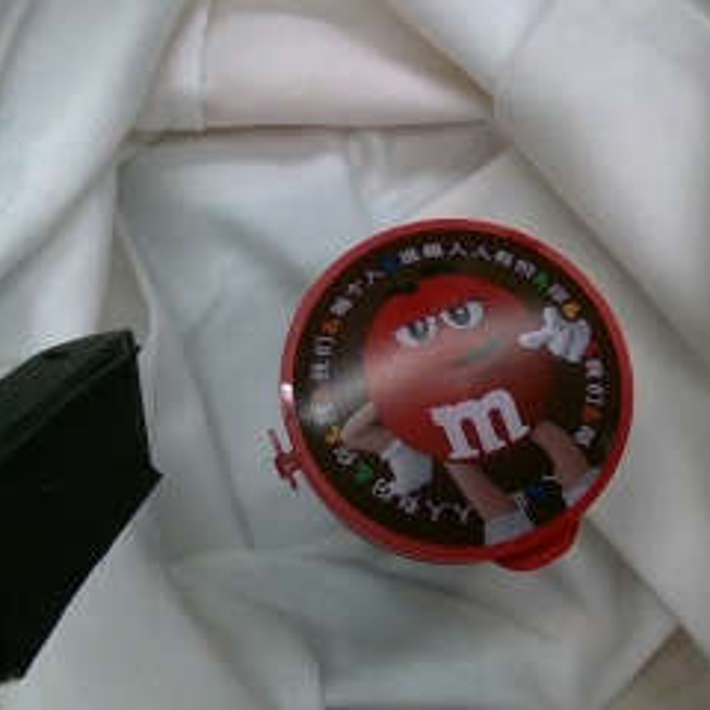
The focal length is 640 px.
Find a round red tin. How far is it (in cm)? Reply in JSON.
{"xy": [457, 359], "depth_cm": 11.6}
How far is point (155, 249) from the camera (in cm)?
20.4
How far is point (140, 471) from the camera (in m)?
0.09
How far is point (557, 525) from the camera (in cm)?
11.0
